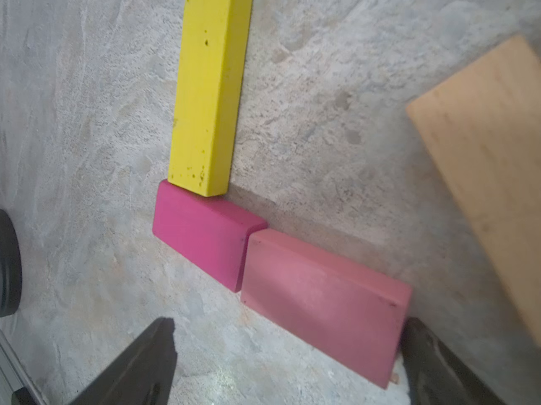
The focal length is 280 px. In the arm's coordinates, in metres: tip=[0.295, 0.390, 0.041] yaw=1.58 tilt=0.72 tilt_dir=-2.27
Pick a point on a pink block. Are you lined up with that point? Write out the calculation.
Pink block: at (325, 307)
Going straight down, the gripper lands at: (301, 316)
Gap right in the picture ≈ 0.009 m
Gap up in the picture ≈ 0.006 m
Picture right, in the arm's axes = (cos(yaw), sin(yaw)) = (cos(1.58), sin(1.58)) = (-0.009, 1.000)
Picture up, in the arm's axes = (-sin(yaw), cos(yaw)) = (-1.000, -0.009)
Move = gap right × picture right + gap up × picture up = 0.009 × (-0.009, 1.000) + 0.006 × (-1.000, -0.009) = (-0.006, 0.009) m
Target = tip + move = (0.295, 0.390) + (-0.006, 0.009) = (0.289, 0.399) m
Distance to move = √((-0.006)² + 0.009²) = 0.011 m
Lined up (within 0.02 m)? 0.011 < 0.02, so yes
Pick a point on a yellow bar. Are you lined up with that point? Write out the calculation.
Yellow bar: at (208, 85)
Going straight down, the gripper lands at: (301, 316)
Gap right in the picture ≈ -0.047 m
Gap up in the picture ≈ 0.083 m
Picture right, in the arm's axes = (cos(yaw), sin(yaw)) = (cos(1.58), sin(1.58)) = (-0.009, 1.000)
Picture up, in the arm's axes = (-sin(yaw), cos(yaw)) = (-1.000, -0.009)
Move = gap right × picture right + gap up × picture up = -0.047 × (-0.009, 1.000) + 0.083 × (-1.000, -0.009) = (-0.083, -0.048) m
Target = tip + move = (0.295, 0.390) + (-0.083, -0.048) = (0.212, 0.342) m
Distance to move = √((-0.083)² + (-0.048)²) = 0.096 m
Lined up (within 0.02 m)? 0.096 ≥ 0.02, so no
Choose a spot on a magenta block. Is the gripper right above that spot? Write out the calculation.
Magenta block: at (199, 234)
Going straight down, the gripper lands at: (301, 316)
Gap right in the picture ≈ -0.054 m
Gap up in the picture ≈ 0.021 m
Picture right, in the arm's axes = (cos(yaw), sin(yaw)) = (cos(1.58), sin(1.58)) = (-0.009, 1.000)
Picture up, in the arm's axes = (-sin(yaw), cos(yaw)) = (-1.000, -0.009)
Move = gap right × picture right + gap up × picture up = -0.054 × (-0.009, 1.000) + 0.021 × (-1.000, -0.009) = (-0.021, -0.054) m
Target = tip + move = (0.295, 0.390) + (-0.021, -0.054) = (0.274, 0.336) m
Distance to move = √((-0.021)² + (-0.054)²) = 0.058 m
Lined up (within 0.02 m)? 0.058 ≥ 0.02, so no
